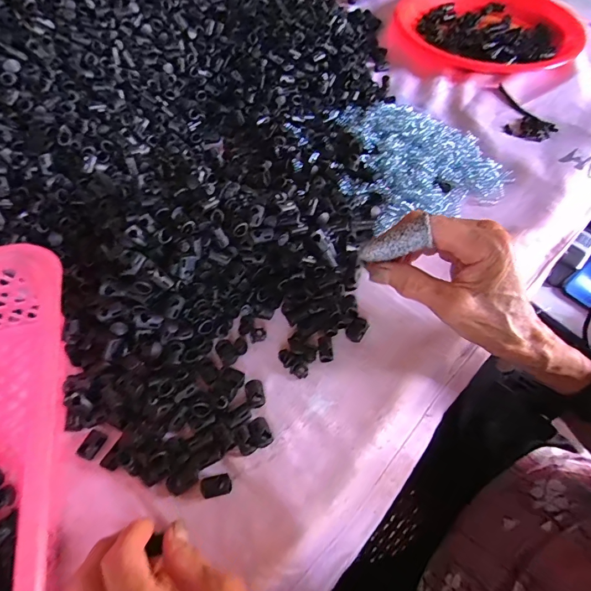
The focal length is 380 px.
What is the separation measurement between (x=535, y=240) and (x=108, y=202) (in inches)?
15.88

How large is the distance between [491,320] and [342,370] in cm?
11.8

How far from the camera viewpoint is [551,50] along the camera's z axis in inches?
20.34

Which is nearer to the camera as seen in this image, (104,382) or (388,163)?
(104,382)

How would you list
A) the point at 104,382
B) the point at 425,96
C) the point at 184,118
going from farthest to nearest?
1. the point at 425,96
2. the point at 184,118
3. the point at 104,382

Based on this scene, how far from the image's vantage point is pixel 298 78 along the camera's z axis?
1.511ft

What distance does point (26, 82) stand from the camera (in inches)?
14.49

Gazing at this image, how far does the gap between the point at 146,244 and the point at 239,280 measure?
85mm

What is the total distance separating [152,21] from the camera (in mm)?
450

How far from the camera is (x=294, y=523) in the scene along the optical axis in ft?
0.845

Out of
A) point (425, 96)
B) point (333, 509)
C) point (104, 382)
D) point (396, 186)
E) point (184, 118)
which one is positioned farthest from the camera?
point (425, 96)

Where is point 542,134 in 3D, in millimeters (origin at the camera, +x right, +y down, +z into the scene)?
(291, -189, 441)

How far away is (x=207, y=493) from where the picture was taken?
262 mm

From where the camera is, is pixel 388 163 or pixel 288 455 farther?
pixel 388 163

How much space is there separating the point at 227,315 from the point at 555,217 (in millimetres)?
338

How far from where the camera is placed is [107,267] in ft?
1.088

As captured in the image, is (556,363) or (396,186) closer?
(556,363)

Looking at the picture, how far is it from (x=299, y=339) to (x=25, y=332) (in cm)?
23.3

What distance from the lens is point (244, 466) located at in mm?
277

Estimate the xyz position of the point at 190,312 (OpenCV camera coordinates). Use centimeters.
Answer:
(-8.4, 1.3, 31.2)

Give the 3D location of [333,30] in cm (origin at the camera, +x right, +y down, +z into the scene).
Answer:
(5.0, -34.7, 49.0)

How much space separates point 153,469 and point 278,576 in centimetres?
10.8

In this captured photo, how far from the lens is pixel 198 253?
31.1 cm
